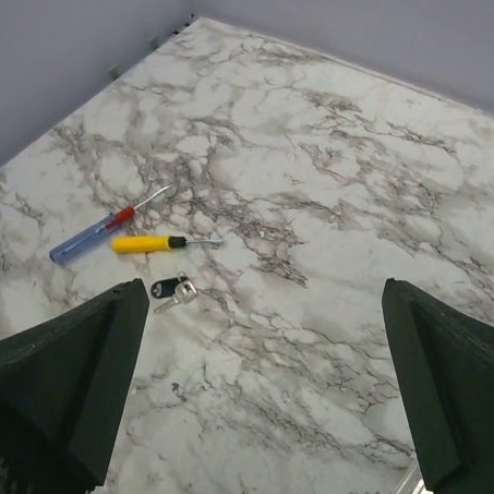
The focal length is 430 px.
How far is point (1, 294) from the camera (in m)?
0.55
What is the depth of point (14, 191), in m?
0.66
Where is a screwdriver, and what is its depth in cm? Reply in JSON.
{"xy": [91, 237], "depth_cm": 55.3}
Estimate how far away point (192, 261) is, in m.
0.52
